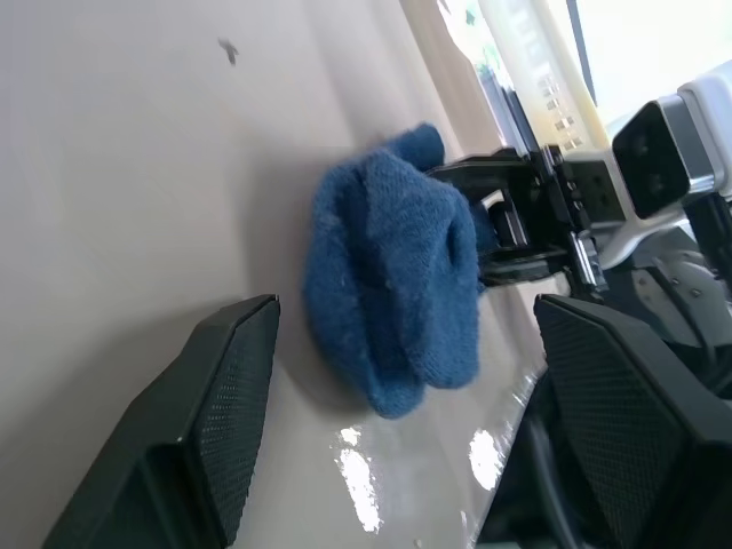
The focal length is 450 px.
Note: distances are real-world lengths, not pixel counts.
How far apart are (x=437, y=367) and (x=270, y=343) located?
0.048m

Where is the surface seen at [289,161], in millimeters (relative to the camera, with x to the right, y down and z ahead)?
(-24, -37, 145)

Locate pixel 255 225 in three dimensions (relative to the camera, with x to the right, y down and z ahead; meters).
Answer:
(-0.029, -0.014, 0.120)

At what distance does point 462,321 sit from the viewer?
133mm

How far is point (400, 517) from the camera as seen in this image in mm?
125

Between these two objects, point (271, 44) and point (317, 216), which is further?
point (271, 44)

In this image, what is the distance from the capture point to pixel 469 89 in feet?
1.376

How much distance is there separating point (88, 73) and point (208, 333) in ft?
0.209

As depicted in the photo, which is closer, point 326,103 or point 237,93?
point 237,93

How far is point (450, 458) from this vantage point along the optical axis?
163 mm

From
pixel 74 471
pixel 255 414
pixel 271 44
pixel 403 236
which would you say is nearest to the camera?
pixel 74 471

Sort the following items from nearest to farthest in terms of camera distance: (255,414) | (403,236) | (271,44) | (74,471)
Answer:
(74,471) → (255,414) → (403,236) → (271,44)

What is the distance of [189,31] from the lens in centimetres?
12.7

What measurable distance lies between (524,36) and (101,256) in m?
0.372

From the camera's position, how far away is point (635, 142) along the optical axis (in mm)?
187

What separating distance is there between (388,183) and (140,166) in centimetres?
6.2

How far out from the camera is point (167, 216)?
0.098 meters

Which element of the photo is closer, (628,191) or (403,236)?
(403,236)

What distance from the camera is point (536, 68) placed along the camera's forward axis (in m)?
0.351

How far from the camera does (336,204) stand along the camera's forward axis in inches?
5.09

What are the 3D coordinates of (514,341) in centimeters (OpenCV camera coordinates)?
(9.8, 4.2, 29.2)

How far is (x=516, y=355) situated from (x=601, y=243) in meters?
0.099

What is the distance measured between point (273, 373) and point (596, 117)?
337 mm
